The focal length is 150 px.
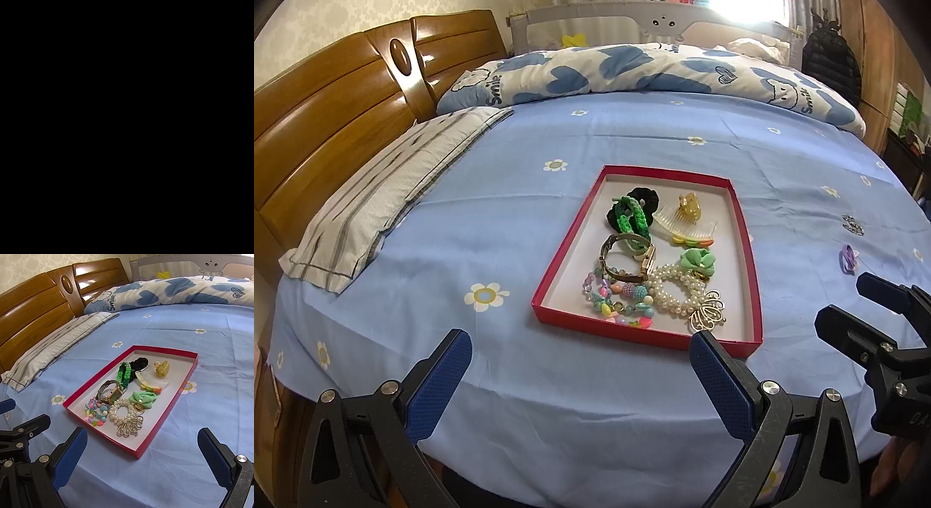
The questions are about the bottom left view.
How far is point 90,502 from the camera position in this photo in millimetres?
151

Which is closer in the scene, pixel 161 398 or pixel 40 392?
pixel 161 398

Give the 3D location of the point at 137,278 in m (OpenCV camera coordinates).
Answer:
(0.103, -1.317, 1.506)

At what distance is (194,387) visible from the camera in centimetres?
28.1

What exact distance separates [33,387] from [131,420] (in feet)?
1.457

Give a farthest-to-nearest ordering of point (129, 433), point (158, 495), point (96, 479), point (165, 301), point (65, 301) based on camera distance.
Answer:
point (65, 301)
point (165, 301)
point (129, 433)
point (96, 479)
point (158, 495)

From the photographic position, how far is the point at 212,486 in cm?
12.6

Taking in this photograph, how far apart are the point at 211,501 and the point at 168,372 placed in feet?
0.944

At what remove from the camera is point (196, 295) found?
27.74 inches

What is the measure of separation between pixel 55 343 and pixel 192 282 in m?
0.925

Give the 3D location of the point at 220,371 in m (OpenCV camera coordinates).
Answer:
(0.221, -0.024, 0.293)

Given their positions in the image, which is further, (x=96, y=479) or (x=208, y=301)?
(x=208, y=301)

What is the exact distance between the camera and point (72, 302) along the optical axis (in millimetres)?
1042

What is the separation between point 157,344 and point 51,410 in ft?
1.255

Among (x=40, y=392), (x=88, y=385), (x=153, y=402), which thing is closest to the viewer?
(x=153, y=402)

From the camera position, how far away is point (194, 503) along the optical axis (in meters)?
0.116

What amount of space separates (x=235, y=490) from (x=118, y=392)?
0.901 ft

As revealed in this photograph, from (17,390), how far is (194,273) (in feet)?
5.883

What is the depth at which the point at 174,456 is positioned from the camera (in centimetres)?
18.3

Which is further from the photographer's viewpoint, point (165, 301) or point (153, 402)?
point (165, 301)

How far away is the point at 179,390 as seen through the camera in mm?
255

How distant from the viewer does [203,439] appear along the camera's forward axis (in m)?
0.092

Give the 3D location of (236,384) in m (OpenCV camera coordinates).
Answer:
(0.236, 0.006, 0.250)
